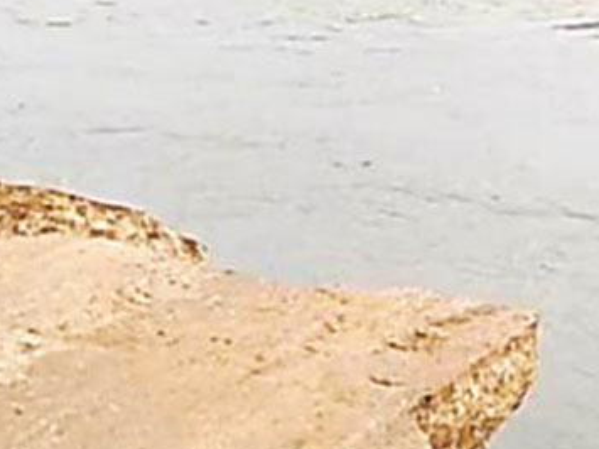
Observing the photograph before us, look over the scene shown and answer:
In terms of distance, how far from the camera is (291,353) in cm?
511

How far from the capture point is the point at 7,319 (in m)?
5.37

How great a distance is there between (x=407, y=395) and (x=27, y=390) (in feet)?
3.26

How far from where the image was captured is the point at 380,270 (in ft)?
23.6

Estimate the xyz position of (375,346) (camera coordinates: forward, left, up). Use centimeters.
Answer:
(518, -22, -35)

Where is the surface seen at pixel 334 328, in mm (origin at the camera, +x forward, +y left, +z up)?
(5366, -104, -305)

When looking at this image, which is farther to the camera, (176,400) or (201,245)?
(201,245)

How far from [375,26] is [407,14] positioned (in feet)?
2.44

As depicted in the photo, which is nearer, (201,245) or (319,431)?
(319,431)

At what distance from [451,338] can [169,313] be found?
0.88 metres

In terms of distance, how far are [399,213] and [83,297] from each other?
9.05 feet

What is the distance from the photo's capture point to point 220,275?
6038 millimetres

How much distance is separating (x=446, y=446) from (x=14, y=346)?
1247mm

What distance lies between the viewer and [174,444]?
436 centimetres

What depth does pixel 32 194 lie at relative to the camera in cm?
716

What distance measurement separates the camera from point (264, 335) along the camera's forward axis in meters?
5.31

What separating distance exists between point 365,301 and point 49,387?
1261 mm

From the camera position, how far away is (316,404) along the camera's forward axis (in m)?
4.65

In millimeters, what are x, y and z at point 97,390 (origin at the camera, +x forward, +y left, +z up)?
(4784, 534, -438)

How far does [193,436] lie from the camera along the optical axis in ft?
14.5
